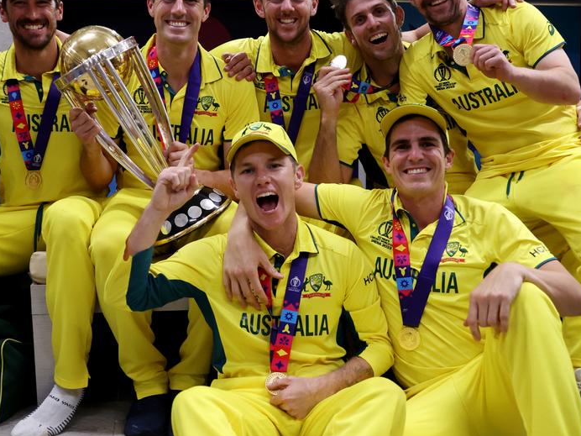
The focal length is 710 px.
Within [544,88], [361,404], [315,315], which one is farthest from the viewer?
[544,88]

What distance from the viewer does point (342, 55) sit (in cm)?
298

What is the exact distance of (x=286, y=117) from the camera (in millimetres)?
3021

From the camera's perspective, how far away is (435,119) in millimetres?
2203

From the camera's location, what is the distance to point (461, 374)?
6.99 ft

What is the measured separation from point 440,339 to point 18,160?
177 centimetres

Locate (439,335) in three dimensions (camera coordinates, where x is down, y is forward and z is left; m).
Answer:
(0.35, 2.20, -0.44)

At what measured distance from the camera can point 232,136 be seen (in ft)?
9.30

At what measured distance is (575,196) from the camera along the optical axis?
267 cm

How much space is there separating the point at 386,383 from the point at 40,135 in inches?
67.1

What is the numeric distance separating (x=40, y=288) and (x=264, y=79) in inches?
49.2

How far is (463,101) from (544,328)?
4.31ft

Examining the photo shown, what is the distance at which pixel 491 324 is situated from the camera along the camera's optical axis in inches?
72.4

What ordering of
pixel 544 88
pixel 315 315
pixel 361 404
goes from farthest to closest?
pixel 544 88, pixel 315 315, pixel 361 404

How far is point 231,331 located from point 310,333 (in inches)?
9.3

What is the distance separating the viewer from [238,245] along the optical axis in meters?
2.11

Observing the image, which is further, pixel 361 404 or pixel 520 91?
pixel 520 91

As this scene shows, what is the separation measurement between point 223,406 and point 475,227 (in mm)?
938

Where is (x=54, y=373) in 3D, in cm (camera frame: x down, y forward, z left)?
(57, 252, 86)

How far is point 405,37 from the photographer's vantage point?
3234mm

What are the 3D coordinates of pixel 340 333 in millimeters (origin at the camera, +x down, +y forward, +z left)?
(363, 2259, -153)

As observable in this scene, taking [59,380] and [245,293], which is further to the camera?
[59,380]

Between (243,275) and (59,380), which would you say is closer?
(243,275)
